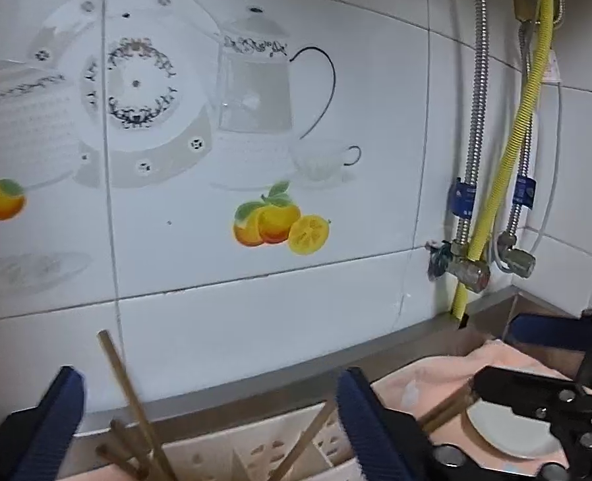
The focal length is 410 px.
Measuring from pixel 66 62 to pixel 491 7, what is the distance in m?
0.522

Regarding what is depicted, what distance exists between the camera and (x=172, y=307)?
1.046ft

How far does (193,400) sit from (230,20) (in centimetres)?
32.7

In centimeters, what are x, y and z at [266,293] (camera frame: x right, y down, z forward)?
(-2.6, 4.8, 36.7)

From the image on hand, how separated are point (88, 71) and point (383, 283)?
364 mm

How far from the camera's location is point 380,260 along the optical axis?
0.440m

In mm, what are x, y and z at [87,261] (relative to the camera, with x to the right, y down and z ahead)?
(-151, 14, 268)

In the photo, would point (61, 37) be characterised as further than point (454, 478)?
Yes

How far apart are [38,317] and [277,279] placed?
0.209 m

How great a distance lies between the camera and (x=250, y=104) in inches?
11.96

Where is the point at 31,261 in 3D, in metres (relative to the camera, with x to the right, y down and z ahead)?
(-0.186, 0.013, 0.243)

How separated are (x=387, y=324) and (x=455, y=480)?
0.419m

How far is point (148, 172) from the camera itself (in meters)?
0.275

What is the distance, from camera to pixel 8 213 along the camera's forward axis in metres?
0.225

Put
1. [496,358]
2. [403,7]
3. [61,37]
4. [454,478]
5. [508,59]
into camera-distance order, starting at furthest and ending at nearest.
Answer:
[496,358], [508,59], [403,7], [61,37], [454,478]

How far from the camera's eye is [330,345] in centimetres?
43.9

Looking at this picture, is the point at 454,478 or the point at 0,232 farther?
the point at 0,232

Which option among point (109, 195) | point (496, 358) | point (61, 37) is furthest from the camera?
point (496, 358)

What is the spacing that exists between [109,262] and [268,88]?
0.184 meters

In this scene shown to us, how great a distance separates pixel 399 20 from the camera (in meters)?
0.364

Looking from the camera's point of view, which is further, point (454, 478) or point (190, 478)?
point (190, 478)

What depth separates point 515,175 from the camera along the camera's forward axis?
0.511m

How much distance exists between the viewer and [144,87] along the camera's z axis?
255 millimetres
